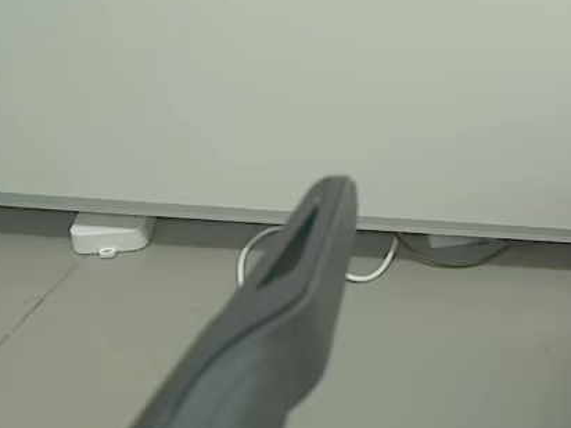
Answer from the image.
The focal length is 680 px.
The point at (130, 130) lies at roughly 87.6 cm from the camera.
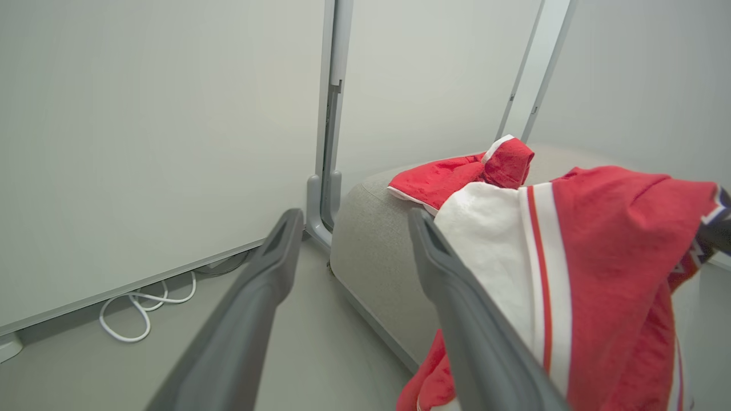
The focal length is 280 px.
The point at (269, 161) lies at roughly 67.9 cm from the camera.
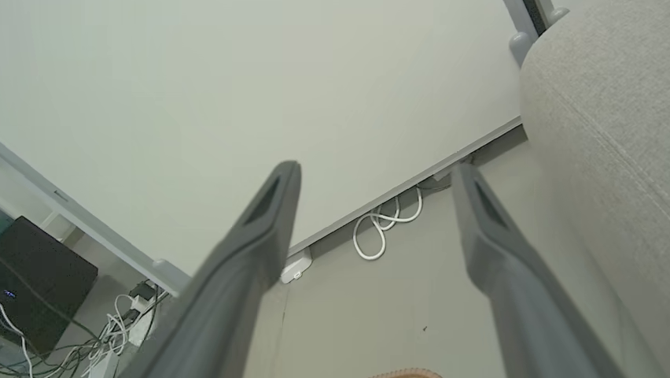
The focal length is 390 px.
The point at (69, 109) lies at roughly 75.7 cm from the camera.
